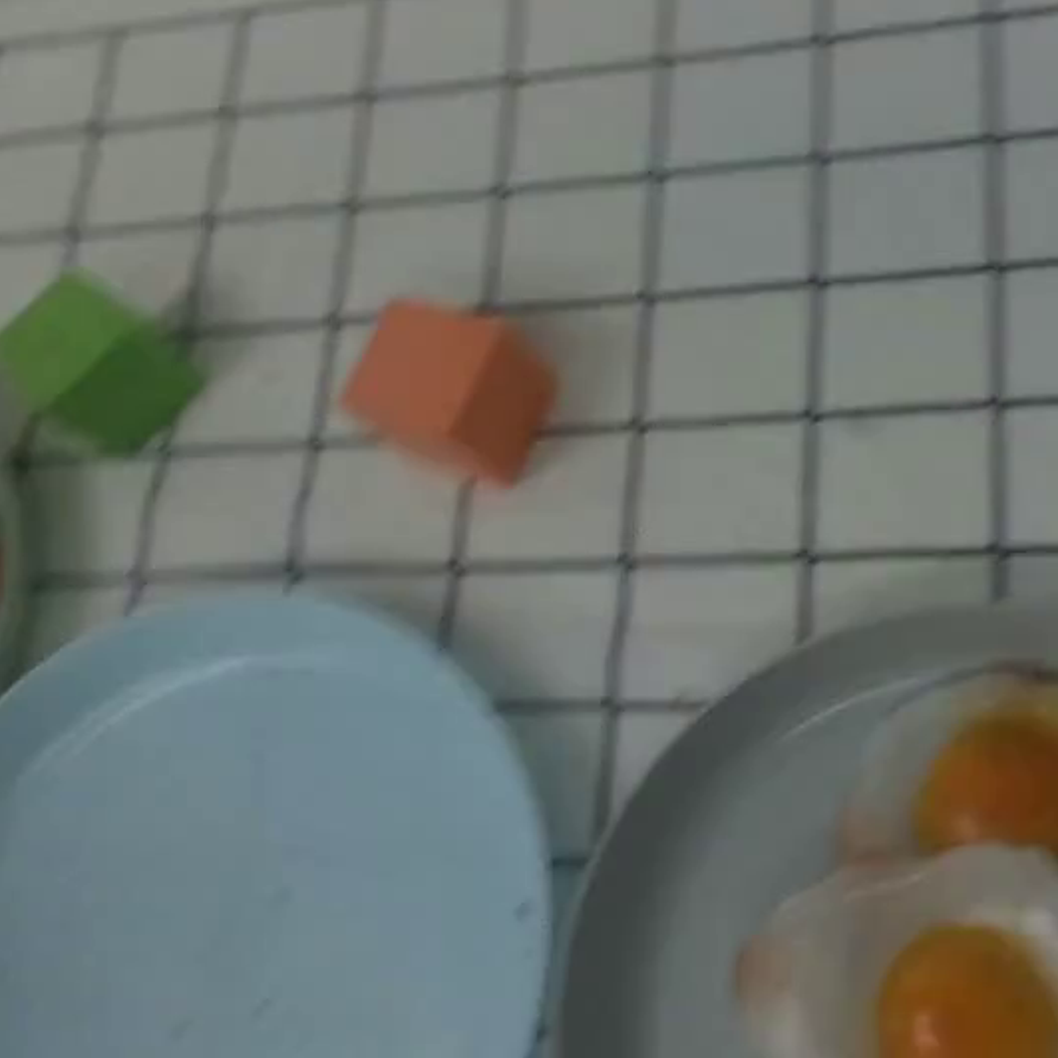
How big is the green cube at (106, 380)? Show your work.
Actual size ≈ 4.9 cm
Edges: (30, 304), (158, 432)
Size in pixels = sqrt((158 - 30)^2 + (432 - 304)^2) = 181 px
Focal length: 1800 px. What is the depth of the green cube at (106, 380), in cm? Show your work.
Depth = focal length * actual size / size in pixels = 1800 * 4.9 / 181 = 48.7 cm
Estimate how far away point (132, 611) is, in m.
0.500
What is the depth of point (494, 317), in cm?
50.2
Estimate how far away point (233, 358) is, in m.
0.526
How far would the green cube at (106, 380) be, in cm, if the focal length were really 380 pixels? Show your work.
Depth = focal length * actual size / size in pixels = 380 * 4.9 / 181 = 10.3 cm
